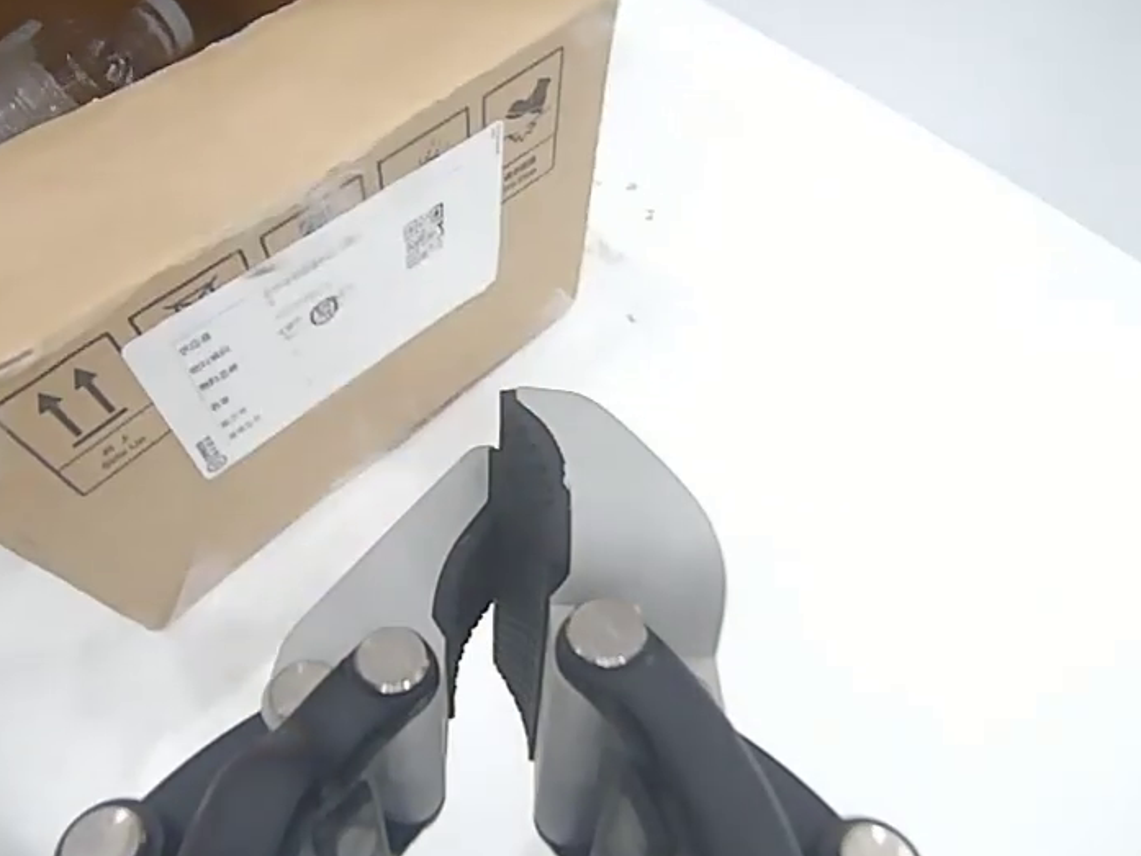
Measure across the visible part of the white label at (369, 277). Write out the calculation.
True span ≈ 12.7 cm
Opposite edges: (162, 416), (499, 191)
Span in pixels = √((499 - 162)² + (416 - 191)²) = 405 px
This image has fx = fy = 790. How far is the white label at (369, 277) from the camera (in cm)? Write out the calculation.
Depth = focal length × true span / span in pixels = 790 × 12.7 / 405 = 24.8 cm
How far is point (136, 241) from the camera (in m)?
0.190
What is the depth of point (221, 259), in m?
0.196
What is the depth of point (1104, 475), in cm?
33.6
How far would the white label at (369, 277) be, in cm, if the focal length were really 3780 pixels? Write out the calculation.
Depth = focal length × true span / span in pixels = 3780 × 12.7 / 405 = 118.5 cm
